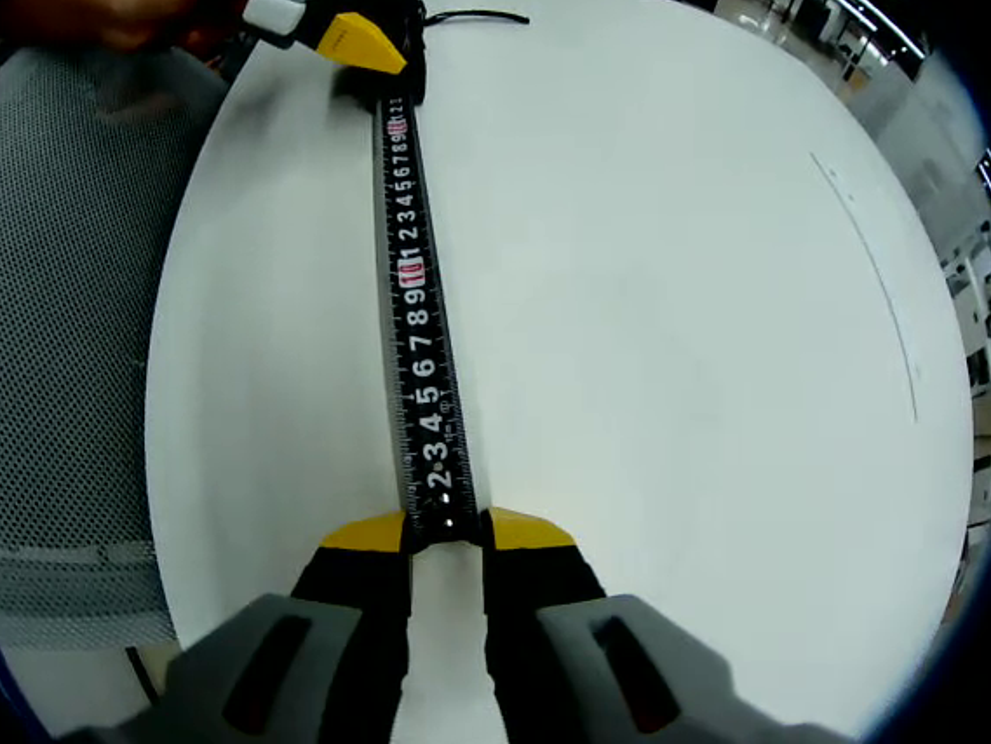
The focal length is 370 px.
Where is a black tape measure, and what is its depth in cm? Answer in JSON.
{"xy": [427, 417], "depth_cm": 12.5}
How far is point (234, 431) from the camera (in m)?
0.142
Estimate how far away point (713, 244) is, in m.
0.168
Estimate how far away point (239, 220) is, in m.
0.182
